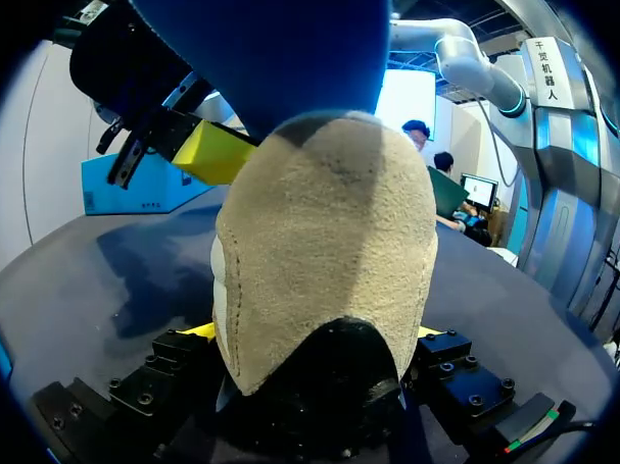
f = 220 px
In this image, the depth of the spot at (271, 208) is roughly 53 mm.
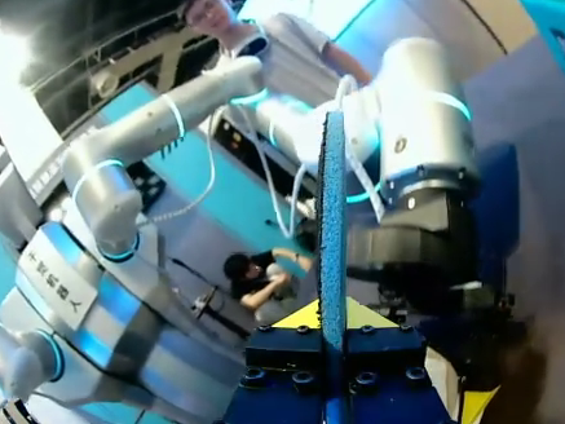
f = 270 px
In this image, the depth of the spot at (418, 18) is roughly 1135 mm.
